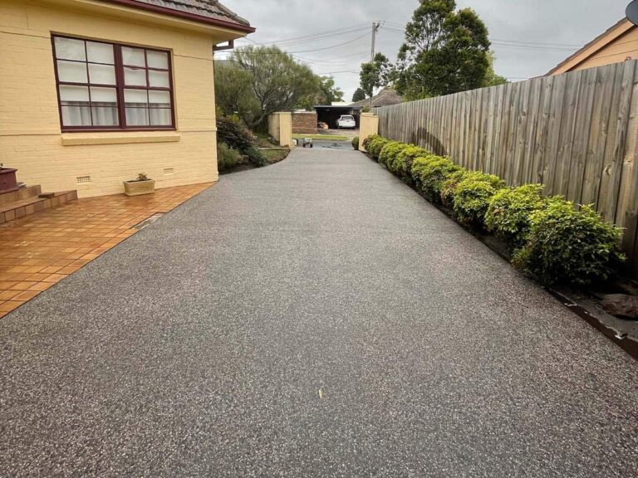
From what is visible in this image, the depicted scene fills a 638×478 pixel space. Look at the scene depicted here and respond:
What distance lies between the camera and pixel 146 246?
17.7 feet

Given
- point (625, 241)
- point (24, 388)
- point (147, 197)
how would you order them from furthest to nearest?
point (147, 197) > point (625, 241) > point (24, 388)

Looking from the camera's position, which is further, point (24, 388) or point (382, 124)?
point (382, 124)

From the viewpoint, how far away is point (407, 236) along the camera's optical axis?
20.0 ft

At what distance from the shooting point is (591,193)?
4410 mm

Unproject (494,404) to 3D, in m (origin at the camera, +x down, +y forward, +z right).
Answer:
(0.90, 2.47, 0.95)

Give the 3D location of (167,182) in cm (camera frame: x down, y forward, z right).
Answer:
(-122, 980, -326)

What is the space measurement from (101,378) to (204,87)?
28.1ft

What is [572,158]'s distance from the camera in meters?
4.74

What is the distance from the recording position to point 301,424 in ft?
7.52

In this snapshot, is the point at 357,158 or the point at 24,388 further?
the point at 357,158

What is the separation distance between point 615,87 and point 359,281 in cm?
291

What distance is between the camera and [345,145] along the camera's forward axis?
88.3ft

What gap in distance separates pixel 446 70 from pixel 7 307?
1021 inches

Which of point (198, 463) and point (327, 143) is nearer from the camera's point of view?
point (198, 463)

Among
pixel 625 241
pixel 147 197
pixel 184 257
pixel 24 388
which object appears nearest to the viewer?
pixel 24 388

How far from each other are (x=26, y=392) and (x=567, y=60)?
15.6 meters

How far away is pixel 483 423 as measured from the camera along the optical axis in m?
2.31

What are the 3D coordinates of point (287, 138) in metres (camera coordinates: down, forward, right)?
(-4.93, 22.30, -1.56)

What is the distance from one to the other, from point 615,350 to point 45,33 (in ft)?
29.3

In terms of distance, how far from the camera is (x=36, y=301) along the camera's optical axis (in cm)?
381

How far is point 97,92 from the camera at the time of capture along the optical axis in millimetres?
8539

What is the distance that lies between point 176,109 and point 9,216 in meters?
4.26
